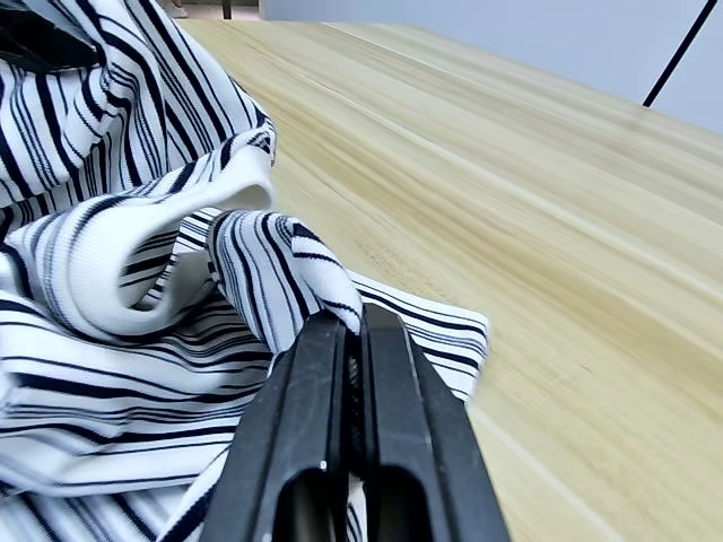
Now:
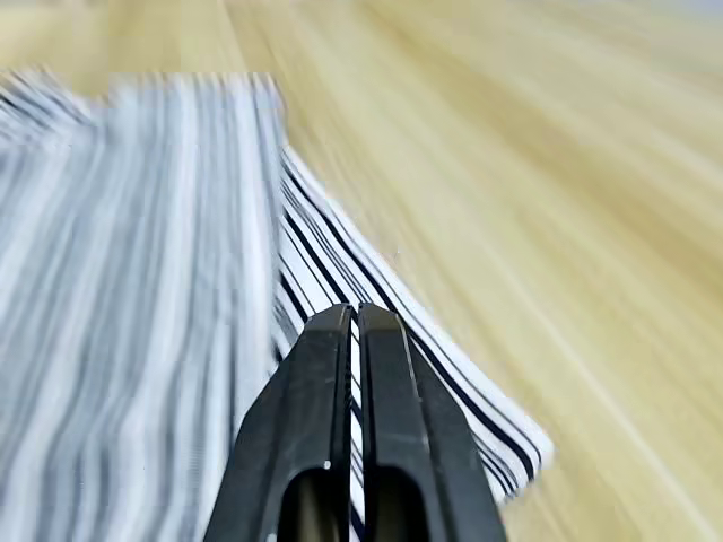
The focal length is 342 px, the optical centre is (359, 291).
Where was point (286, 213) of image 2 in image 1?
moved
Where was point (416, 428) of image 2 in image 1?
on the gripper
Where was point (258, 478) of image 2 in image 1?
on the gripper
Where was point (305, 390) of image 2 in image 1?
on the gripper
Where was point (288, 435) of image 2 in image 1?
on the gripper
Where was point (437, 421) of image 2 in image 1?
on the gripper
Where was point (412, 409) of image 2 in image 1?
on the gripper
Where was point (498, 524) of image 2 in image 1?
on the gripper
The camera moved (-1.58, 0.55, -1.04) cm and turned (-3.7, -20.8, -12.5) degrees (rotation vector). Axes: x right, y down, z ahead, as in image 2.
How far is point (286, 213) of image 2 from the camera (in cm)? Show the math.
Match in image 1: it moved, so can't triangulate
Depth by eye: about 20.5 cm
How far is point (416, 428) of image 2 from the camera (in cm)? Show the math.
Match in image 1: it moves with the camera, so can't triangulate
Depth by eye: about 5.7 cm
